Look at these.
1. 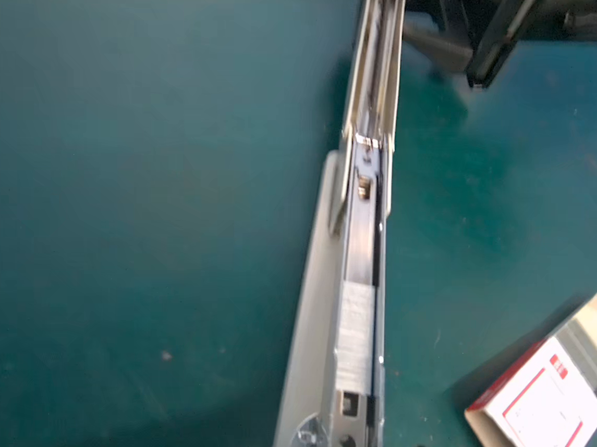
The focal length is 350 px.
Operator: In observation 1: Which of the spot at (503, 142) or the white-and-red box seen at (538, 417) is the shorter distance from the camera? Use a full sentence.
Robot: The spot at (503, 142) and the white-and-red box seen at (538, 417) differ in depth, and the closer of them is the white-and-red box seen at (538, 417).
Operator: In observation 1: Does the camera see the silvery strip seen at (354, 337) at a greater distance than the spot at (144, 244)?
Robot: No
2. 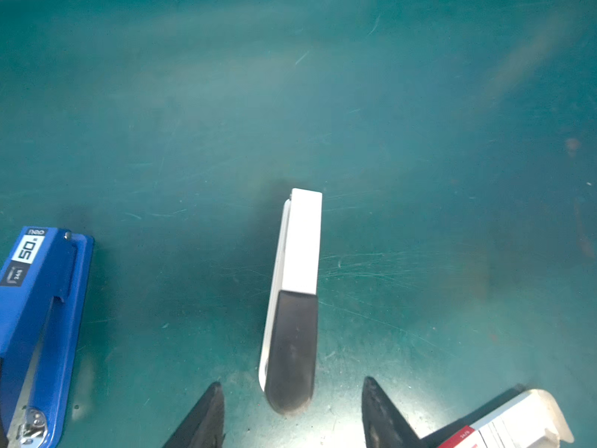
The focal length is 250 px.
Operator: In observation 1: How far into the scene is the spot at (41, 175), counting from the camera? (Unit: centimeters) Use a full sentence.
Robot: Along the camera's viewing axis, the spot at (41, 175) is 13.9 cm out.
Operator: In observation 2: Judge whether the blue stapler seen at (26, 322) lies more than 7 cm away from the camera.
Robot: Yes
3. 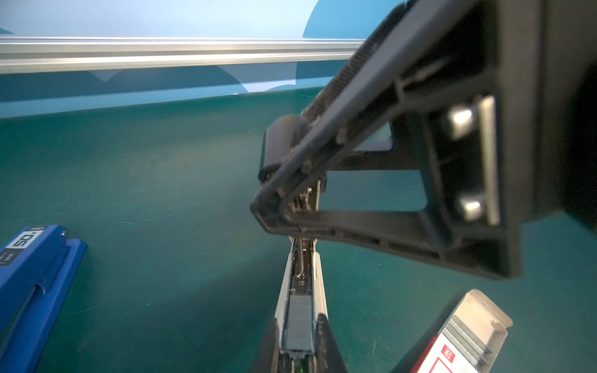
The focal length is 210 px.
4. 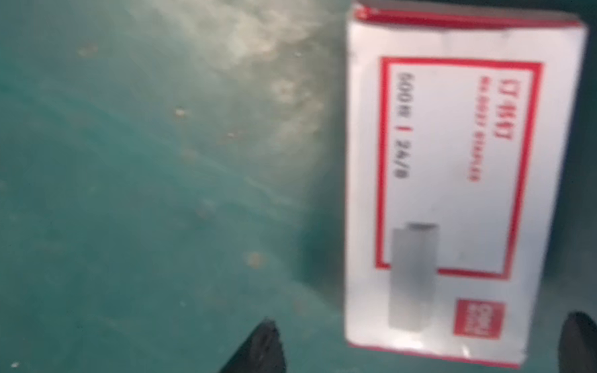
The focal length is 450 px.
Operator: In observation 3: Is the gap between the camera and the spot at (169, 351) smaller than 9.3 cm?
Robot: No
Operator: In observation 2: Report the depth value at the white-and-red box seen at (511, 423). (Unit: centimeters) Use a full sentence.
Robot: The distance between the camera and the white-and-red box seen at (511, 423) comes out to 20.1 cm.
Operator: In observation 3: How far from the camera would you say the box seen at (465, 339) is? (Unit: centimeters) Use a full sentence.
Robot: The estimated depth of the box seen at (465, 339) from the camera is 18.7 cm.
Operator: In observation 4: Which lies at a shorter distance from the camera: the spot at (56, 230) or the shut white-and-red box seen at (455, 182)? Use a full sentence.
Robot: Of the spot at (56, 230) and the shut white-and-red box seen at (455, 182), the lower depth value goes to the shut white-and-red box seen at (455, 182).
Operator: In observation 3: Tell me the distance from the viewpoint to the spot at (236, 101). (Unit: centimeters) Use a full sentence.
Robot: Measured from the camera, the spot at (236, 101) is 38.8 cm away.
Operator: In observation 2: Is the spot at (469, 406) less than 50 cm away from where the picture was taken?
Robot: Yes
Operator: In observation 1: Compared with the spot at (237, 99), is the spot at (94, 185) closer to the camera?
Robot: Yes
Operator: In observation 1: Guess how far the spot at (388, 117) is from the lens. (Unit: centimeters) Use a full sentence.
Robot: The depth of the spot at (388, 117) is 16.6 cm.
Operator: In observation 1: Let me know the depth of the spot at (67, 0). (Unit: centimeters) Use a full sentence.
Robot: Seen from the camera, the spot at (67, 0) lies at a depth of 18.8 cm.
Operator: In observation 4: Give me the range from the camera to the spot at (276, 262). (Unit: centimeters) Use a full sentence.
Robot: The scene depth at the spot at (276, 262) is 11.5 cm.
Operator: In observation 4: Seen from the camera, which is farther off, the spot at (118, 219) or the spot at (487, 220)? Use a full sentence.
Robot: When the spot at (118, 219) and the spot at (487, 220) are compared by camera distance, the farther is the spot at (118, 219).
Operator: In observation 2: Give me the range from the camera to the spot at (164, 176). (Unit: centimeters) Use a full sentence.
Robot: The spot at (164, 176) lies at roughly 22.1 cm from the camera.
